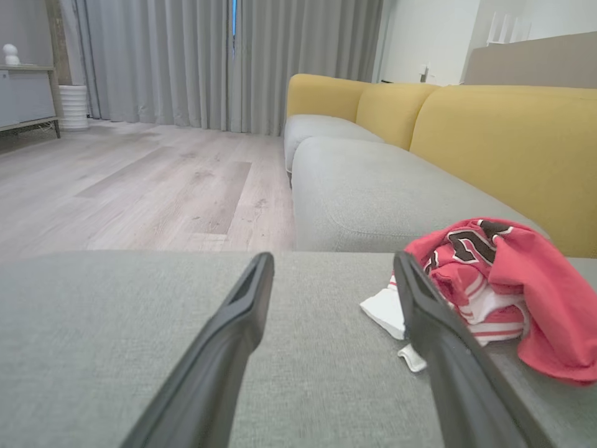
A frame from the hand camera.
Input: Could you estimate how far the point at (82,145) is from the camera? Reply in plain English.
Output: Estimated at 2.32 m.
Input: Taking the point at (156,277) as the closer one, how much farther is the point at (217,142)? Reply in plain English.
Output: About 2.51 m.
Input: What's the range from the camera to the point at (452,47)? Reply in plain English.
Output: Around 1.75 m.
Input: i need the depth for the point at (137,186)
Reply in plain English.
Output: Somewhere near 1.64 m.
Input: Distance of the point at (189,58) from the lens? Reply in plain English.
Output: Roughly 3.20 m.
Input: The point at (169,304) is how far from the camera? Reply in plain English.
Output: Close to 0.29 m.
